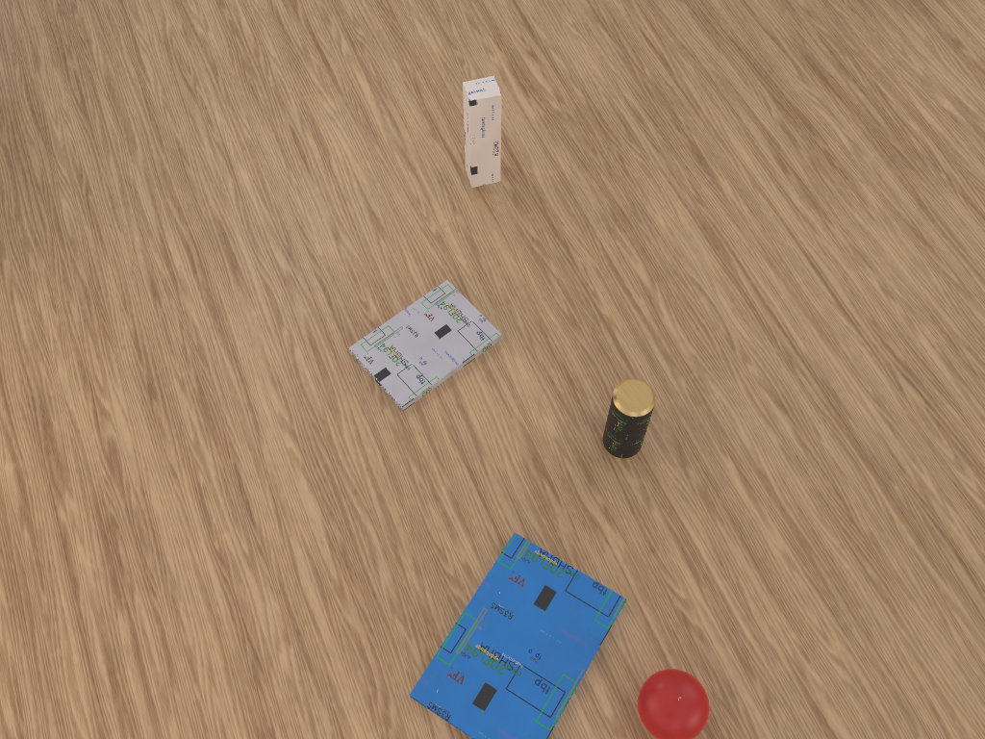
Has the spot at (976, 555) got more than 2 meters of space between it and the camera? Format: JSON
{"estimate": false}
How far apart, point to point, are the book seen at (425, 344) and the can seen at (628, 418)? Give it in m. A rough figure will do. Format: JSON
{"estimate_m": 0.3}
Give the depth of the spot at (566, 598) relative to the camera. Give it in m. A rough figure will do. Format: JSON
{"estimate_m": 1.2}
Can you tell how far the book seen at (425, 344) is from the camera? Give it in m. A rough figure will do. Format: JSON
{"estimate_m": 1.4}
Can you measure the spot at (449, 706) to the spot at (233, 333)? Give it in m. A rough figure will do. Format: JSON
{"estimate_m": 0.6}
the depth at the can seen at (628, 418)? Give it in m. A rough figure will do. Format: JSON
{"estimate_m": 1.2}
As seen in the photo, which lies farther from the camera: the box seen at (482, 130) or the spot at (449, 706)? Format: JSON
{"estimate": "box seen at (482, 130)"}
